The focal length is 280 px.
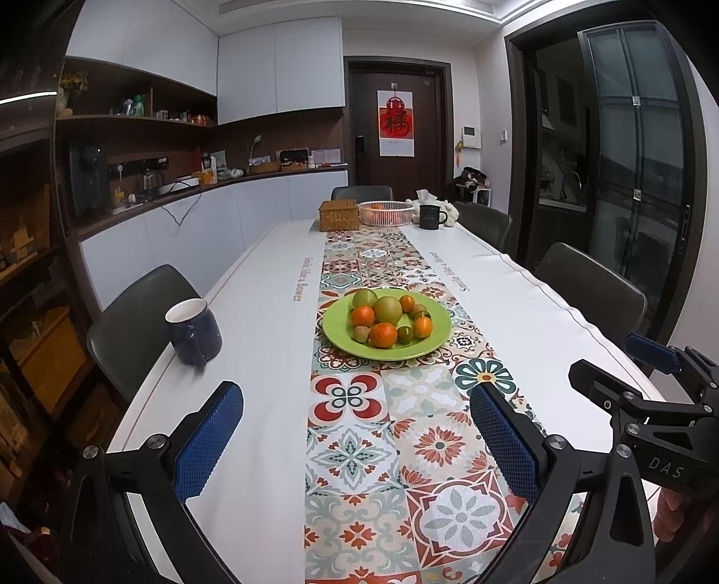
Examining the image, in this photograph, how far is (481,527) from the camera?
6.93 inches

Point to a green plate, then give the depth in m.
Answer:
(432,345), 0.401 m

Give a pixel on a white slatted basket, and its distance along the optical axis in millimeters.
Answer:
[385, 212], 1083 millimeters

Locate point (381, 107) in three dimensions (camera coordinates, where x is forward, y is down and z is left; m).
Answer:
(2.052, -1.809, -0.231)

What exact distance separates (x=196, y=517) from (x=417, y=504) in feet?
0.738

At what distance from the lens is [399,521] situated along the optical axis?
0.645ft

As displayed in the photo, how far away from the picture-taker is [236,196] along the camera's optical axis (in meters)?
1.891

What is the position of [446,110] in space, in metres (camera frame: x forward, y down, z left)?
(1.945, -1.761, -0.808)

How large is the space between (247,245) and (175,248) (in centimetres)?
99.7

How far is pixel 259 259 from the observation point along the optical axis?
0.838 m

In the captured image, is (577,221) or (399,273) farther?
(577,221)

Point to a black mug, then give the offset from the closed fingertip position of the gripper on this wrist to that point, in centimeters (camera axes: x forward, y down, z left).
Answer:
(432, 217), offset (92.1, -39.2, -30.6)

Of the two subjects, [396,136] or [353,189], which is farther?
[396,136]

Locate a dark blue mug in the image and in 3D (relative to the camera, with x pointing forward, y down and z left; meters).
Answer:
(194,333), at (0.366, 0.042, 0.244)

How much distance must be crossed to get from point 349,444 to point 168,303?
1.707 feet

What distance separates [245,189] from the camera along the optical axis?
6.244 feet

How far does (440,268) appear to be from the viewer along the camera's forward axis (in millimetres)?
709

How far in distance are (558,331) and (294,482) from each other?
0.517 m

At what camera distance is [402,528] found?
7.46 inches

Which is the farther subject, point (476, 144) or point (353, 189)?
point (476, 144)

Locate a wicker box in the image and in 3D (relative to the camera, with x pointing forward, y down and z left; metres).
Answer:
[338,214], at (1.052, -0.358, 0.071)

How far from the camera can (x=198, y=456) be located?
0.069 metres
